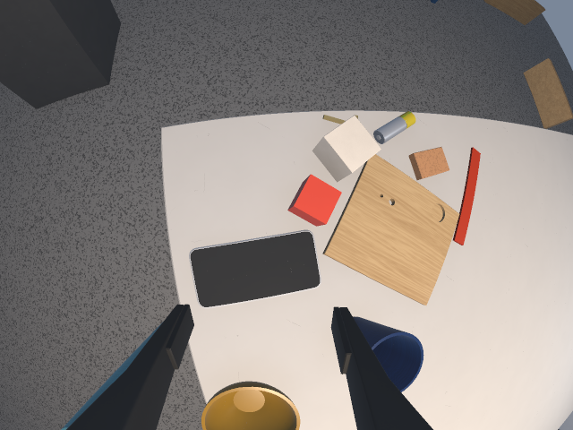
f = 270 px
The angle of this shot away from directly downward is 11°.
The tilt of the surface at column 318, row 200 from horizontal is 0°.
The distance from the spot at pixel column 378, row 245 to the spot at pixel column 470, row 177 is 21 cm.
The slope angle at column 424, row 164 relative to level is 0°.
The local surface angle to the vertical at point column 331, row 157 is 0°.
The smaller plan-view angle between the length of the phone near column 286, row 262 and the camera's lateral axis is 10°.
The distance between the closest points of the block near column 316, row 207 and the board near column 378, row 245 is 2 cm.
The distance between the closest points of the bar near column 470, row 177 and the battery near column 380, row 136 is 13 cm.
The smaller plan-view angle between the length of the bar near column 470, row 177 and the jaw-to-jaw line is 67°.
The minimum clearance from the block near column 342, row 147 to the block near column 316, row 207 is 2 cm.
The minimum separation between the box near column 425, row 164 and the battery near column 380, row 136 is 3 cm.
